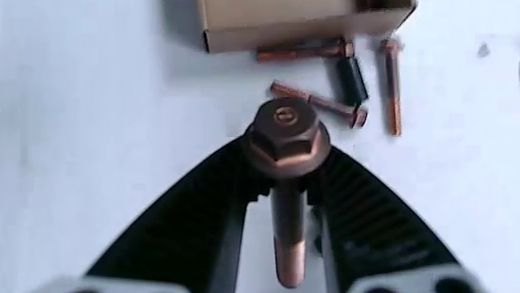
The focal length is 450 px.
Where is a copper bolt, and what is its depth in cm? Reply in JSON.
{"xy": [352, 115], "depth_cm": 34.5}
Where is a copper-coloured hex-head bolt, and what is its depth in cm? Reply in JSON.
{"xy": [390, 46], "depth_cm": 36.2}
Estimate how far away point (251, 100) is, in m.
0.346
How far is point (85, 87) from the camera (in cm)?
33.4
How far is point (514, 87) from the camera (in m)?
0.377
